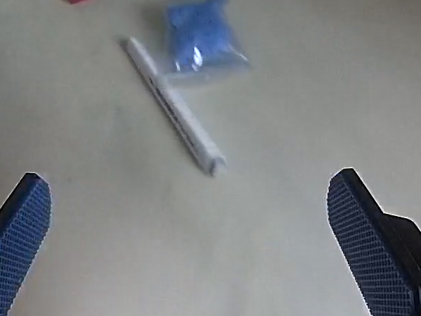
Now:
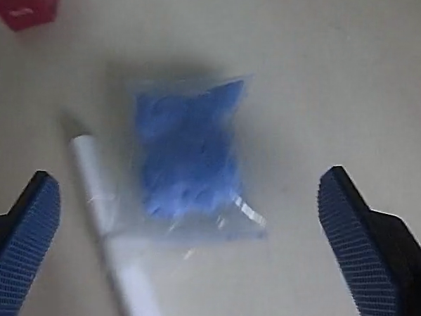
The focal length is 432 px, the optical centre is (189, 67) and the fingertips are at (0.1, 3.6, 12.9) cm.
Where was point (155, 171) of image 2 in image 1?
[183, 38]
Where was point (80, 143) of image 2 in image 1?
[132, 40]
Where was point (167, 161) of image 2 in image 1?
[189, 32]
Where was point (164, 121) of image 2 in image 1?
[185, 14]
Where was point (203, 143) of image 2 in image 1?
[209, 20]
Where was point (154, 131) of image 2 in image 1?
[180, 20]
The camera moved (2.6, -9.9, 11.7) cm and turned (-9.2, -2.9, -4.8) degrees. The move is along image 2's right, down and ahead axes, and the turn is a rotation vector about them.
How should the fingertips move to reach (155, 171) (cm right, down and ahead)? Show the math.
In image 1: (183, 38)
Lens distortion: small
With the camera's turn undone = (183, 38) rotated by (9.2, 2.9, 4.8) degrees = (210, -33)
Shift in y = -33 - 171 = -204 px
Pixels from centre = -33 - 67 = -100 px
Depth = (focal length · move down - pixels from centre · move ahead) / shift = (432 · (-9.9) - (-100) · 11.7) / (-204) = (-4276.8 - (-1170)) / (-204) = -3106.8 / (-204) = 15.2 cm
Right of the camera = (x - centre x) · depth / focal length = (155 - 189) · 15.2 / 432 = -1.2 cm
Down from the camera = (y - centre y) · depth / focal length = (171 - 67) · 15.2 / 432 = 3.7 cm
From the fingertips = (right, down, depth) - fingertips = (-1.2, 3.7, 15.2) - (0.1, 3.6, 12.9) = (-1.3, 0.1, 2.3) cm
Is that point where the fingertips would close? no
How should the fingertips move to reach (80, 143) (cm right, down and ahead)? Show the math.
In image 1: (132, 40)
Lens distortion: small
With the camera's turn undone = (132, 40) rotated by (9.2, 2.9, 4.8) degrees = (158, -34)
Shift in y = -34 - 143 = -177 px
Pixels from centre = -34 - 67 = -101 px
Depth = (focal length · move down - pixels from centre · move ahead) / shift = (432 · (-9.9) - (-101) · 11.7) / (-177) = (-4276.8 - (-1181.7)) / (-177) = -3095.1 / (-177) = 17.5 cm
Right of the camera ≈ -4.6 cm
Down from the camera ≈ 3.2 cm
From the fingertips = (right, down, depth) - fingertips = (-4.6, 3.2, 17.5) - (0.1, 3.6, 12.9) = (-4.7, -0.4, 4.6) cm
Is that point where the fingertips would close? no
